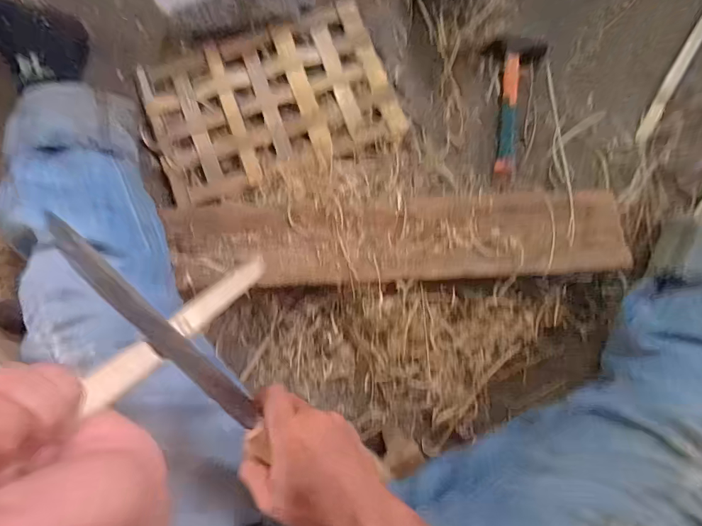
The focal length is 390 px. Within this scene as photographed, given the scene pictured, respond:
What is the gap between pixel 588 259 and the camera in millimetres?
518

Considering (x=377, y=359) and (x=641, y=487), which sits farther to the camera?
(x=377, y=359)

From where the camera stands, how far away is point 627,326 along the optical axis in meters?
0.506

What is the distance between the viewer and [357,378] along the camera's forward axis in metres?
0.542

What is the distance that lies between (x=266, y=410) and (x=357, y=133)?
416 mm

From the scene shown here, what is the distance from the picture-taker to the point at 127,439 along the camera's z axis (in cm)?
20.0

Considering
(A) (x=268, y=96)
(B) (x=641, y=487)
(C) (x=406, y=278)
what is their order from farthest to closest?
(A) (x=268, y=96)
(C) (x=406, y=278)
(B) (x=641, y=487)

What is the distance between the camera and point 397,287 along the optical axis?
51.8 cm

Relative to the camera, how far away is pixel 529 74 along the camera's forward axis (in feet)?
1.973

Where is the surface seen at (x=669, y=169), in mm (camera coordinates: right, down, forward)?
(475, -139, 588)

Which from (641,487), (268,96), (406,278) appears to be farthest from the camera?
(268,96)

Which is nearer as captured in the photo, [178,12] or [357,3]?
[178,12]

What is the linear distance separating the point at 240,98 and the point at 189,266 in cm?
26.3

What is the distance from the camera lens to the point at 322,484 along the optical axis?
0.270 m

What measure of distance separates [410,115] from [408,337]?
1.059ft

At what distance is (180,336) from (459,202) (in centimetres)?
39.1

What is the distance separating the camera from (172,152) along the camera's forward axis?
0.567 m

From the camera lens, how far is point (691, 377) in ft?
1.364

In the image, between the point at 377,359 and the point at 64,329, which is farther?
the point at 377,359

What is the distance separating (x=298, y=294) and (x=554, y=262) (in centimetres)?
34.0

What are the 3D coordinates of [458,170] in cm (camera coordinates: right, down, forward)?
(15.9, -13.7, 58.3)

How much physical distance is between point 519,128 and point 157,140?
535mm

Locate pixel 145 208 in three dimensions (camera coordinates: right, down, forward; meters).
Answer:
(-0.246, -0.066, 0.472)
